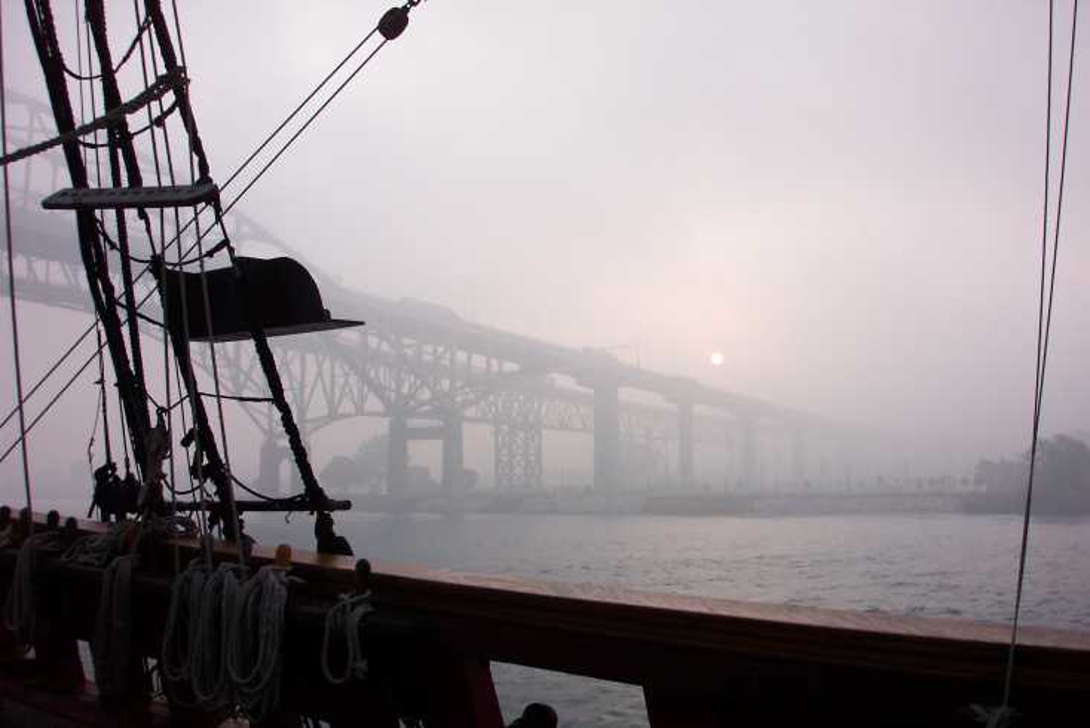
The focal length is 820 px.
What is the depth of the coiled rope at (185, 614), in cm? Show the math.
Edge pixels: (194, 560), (171, 684)
True size: about 38.2 cm
Size in pixels = sqrt((194 - 171)^2 + (684 - 560)^2) = 126 px
Distance = focal length * true size / size in pixels = 820 * 38.2 / 126 = 248.6 cm
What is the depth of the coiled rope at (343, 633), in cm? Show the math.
Edge pixels: (349, 593), (342, 684)
True size: about 23.2 cm
Size in pixels = sqrt((349 - 342)^2 + (684 - 593)^2) = 91 px
Distance = focal length * true size / size in pixels = 820 * 23.2 / 91 = 209.1 cm
